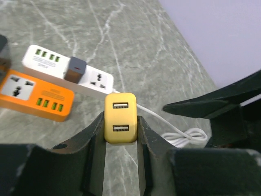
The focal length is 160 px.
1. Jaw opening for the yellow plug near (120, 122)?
2.6 cm
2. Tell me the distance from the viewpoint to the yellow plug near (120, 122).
12.2 cm
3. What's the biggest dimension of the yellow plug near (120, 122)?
4.0 cm
